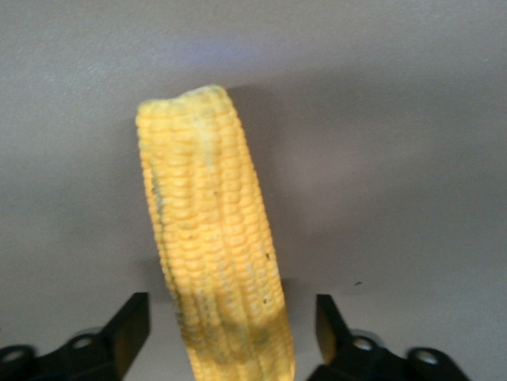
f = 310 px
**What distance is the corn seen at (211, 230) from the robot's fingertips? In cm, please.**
Approx. 6.0 cm

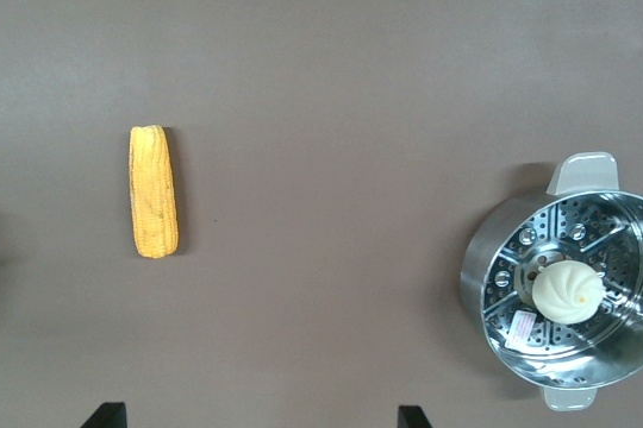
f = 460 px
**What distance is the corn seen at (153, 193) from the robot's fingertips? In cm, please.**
Approx. 42.1 cm

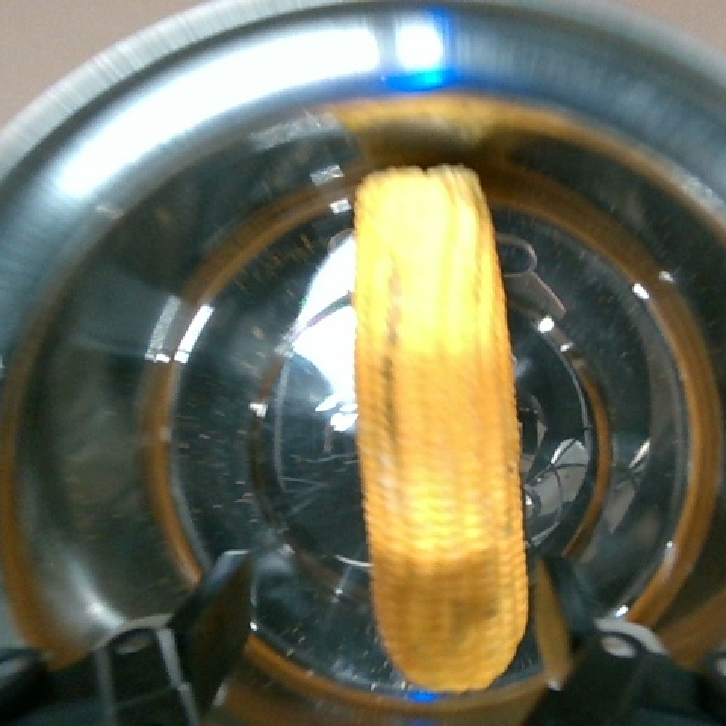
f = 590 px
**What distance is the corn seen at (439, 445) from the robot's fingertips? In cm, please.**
Approx. 4.0 cm

